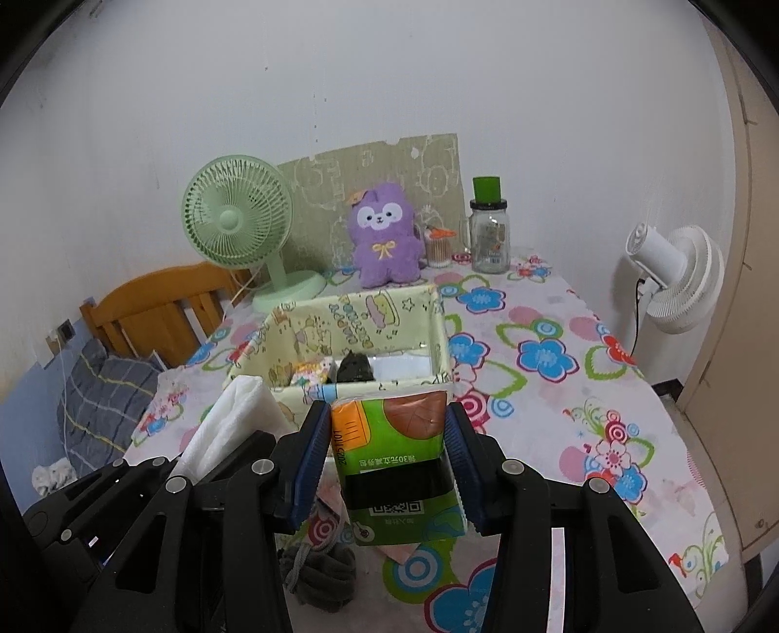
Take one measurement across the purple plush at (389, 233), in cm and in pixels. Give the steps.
Actual size ≈ 12.4 cm
Edge pixels: (352, 239), (413, 230)
Size in the image = sqrt((413 - 352)^2 + (239 - 230)^2) = 62 px
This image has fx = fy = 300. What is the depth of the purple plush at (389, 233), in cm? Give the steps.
Distance from the camera = focal length * actual size / size in the image = 300 * 12.4 / 62 = 60.0 cm
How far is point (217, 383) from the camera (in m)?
0.41
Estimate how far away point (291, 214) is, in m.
0.47
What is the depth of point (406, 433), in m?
0.11
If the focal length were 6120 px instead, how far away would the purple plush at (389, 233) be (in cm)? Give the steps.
Distance from the camera = focal length * actual size / size in the image = 6120 * 12.4 / 62 = 1224.0 cm
